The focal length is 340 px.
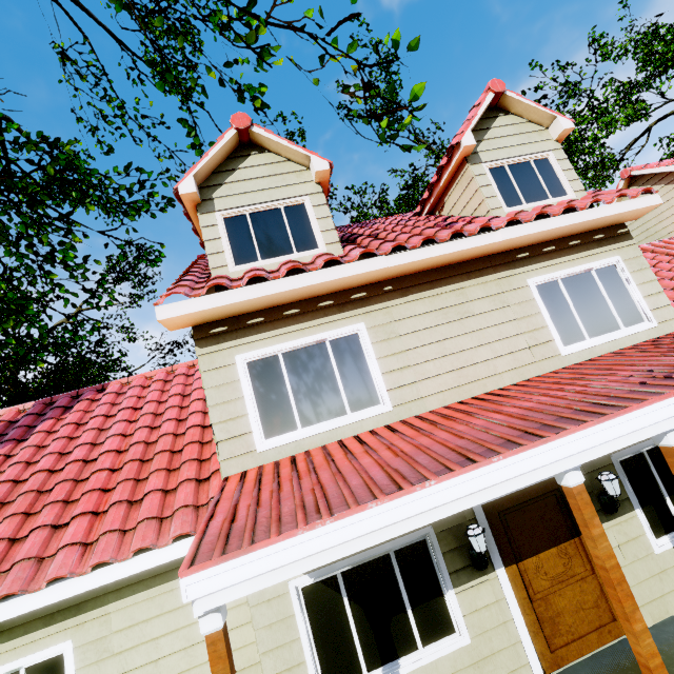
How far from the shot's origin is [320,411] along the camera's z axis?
16.0ft

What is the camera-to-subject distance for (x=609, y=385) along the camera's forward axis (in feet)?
12.9

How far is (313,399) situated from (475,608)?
11.2ft

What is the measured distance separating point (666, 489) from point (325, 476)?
5436mm

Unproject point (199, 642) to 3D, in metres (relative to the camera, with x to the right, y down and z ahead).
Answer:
(-1.91, 4.25, 4.68)

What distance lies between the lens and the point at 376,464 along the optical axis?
3.50 metres

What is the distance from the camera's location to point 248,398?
4766 millimetres

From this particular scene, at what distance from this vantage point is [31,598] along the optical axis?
13.9 feet

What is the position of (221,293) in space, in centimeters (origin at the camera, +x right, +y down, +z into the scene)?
(-159, -60, 464)

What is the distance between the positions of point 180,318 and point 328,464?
9.04ft

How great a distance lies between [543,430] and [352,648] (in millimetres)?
3564

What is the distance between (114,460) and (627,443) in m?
7.29

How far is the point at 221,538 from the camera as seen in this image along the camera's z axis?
2766mm

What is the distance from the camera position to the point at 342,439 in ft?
15.5

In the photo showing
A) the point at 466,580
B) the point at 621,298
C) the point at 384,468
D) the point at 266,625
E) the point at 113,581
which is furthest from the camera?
the point at 621,298

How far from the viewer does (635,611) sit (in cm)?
287

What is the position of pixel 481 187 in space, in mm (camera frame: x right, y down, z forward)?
(2689, -2767, 6258)

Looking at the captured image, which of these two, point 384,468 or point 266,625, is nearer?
point 384,468

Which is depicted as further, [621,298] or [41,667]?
[621,298]

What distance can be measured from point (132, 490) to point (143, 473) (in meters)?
0.35

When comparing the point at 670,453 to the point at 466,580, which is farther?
the point at 466,580

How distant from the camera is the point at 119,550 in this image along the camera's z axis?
14.8 ft

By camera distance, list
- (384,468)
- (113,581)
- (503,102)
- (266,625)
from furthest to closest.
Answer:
1. (503,102)
2. (113,581)
3. (266,625)
4. (384,468)
